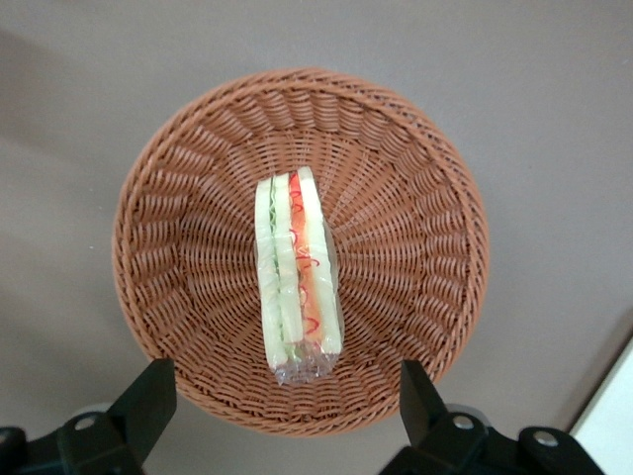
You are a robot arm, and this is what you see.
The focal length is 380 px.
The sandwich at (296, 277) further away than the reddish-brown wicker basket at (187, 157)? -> no
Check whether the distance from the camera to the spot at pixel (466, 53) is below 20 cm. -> no
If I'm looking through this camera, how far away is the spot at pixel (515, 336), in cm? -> approx. 36.4 cm
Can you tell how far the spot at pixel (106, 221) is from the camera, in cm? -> approx. 34.6 cm
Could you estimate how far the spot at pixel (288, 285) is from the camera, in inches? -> approx. 9.6 in
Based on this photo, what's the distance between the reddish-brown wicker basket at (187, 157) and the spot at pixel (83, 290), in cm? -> approx. 17.0 cm
